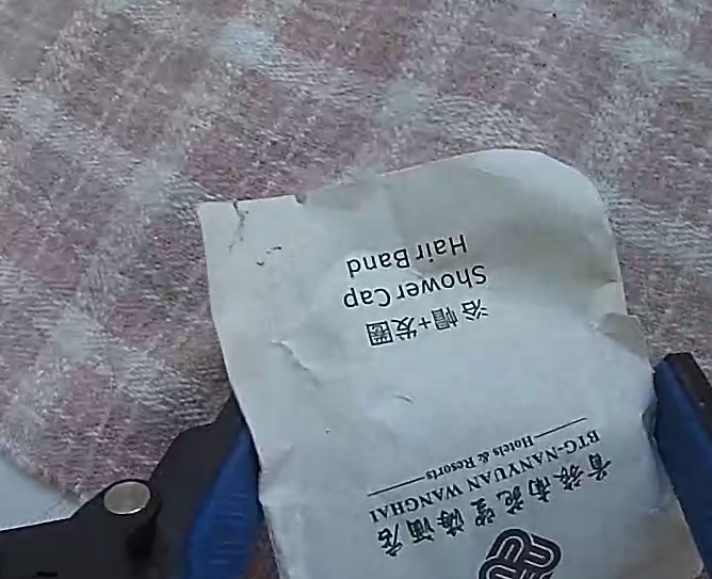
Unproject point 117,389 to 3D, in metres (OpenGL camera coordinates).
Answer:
(-0.055, -0.024, -0.143)

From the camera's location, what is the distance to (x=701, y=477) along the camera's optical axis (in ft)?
0.276

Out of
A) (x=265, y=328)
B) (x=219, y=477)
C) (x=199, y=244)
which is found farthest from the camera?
(x=199, y=244)

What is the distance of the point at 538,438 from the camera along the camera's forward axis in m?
0.102

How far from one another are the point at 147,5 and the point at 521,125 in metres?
0.103

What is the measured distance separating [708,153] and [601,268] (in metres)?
0.037

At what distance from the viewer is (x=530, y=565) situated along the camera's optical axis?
0.102 metres

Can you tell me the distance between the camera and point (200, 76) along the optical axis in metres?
0.148

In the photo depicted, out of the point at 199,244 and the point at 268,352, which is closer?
the point at 268,352

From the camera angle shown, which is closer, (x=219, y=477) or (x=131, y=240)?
(x=219, y=477)

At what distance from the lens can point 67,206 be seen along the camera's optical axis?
0.153 m

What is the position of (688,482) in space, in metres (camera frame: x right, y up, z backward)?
(0.050, -0.032, -0.090)

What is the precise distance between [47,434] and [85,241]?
4.8 cm

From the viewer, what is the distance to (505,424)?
0.103m

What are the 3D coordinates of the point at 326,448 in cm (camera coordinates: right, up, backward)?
(-0.5, -2.6, -10.5)

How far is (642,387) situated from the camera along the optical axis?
0.105m

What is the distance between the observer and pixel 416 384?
4.17 inches

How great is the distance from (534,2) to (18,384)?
154 millimetres

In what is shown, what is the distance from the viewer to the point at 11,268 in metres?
0.155

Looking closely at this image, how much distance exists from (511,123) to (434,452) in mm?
67

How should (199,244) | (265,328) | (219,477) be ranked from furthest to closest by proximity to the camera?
1. (199,244)
2. (265,328)
3. (219,477)

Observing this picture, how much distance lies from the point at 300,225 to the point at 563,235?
0.159 feet

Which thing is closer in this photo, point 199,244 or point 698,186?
point 698,186
